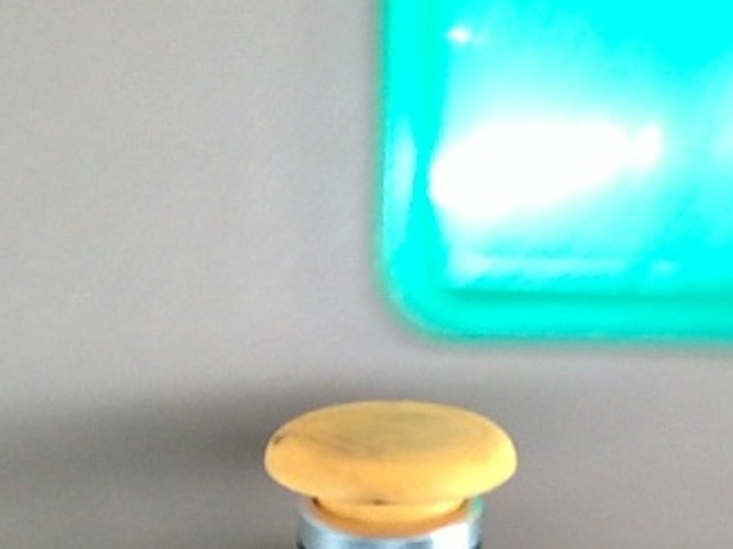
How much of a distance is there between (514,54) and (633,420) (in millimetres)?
142

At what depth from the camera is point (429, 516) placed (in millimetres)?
133

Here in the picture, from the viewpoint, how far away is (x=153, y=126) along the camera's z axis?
12.80 inches

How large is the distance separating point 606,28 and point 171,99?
0.521 feet

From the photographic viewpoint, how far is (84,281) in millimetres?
325

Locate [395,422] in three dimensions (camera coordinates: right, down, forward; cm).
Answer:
(0.5, 2.6, 15.0)

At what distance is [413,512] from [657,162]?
0.744ft

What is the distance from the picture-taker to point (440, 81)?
32.0cm

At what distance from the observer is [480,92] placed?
0.321 meters

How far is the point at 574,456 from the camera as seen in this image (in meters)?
0.319

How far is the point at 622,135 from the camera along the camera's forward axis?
32.0 cm

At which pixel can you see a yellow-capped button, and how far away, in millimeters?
[388,458], 133 millimeters

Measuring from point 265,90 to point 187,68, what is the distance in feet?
0.093

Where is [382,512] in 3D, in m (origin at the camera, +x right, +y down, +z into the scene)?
(0.002, 0.037, 0.133)

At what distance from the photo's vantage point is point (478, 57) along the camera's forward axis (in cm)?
32.2
